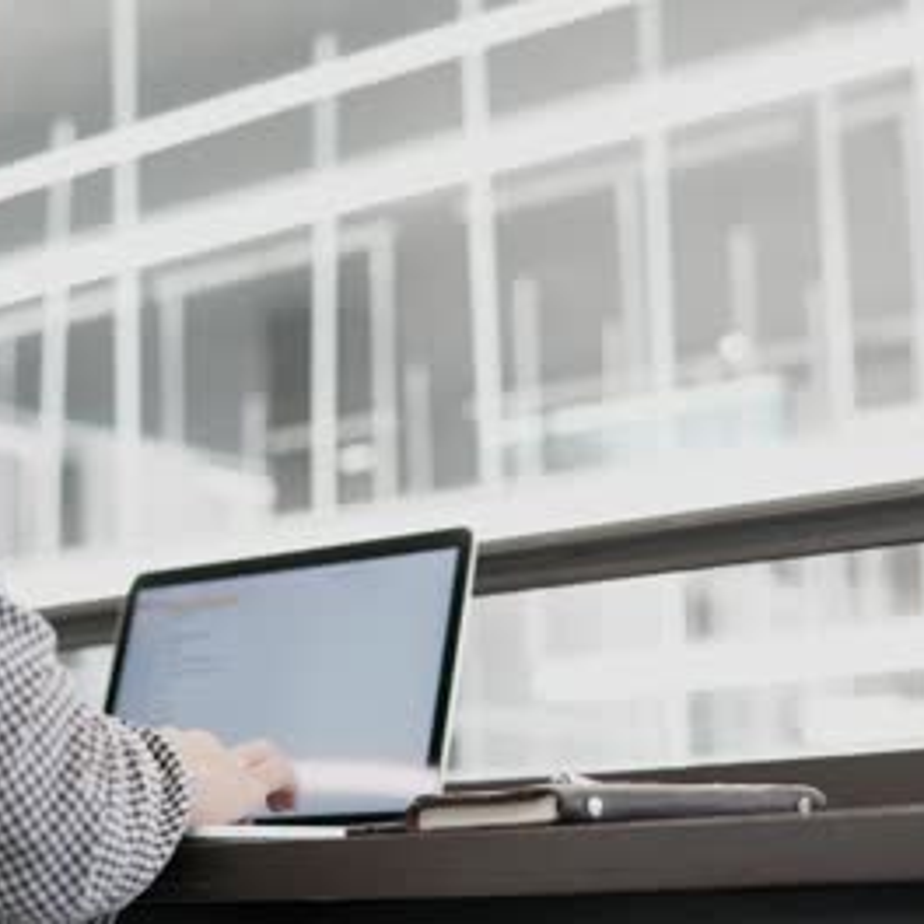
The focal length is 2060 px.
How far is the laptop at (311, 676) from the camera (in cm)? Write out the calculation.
Edges: (108, 678), (457, 676)
Real span ~ 33.4 cm
Span in the image = sqrt((457 - 108)**2 + (678 - 676)**2) = 349 px
Distance from the camera = focal length * real span / span in the image = 2060 * 33.4 / 349 = 197.1 cm
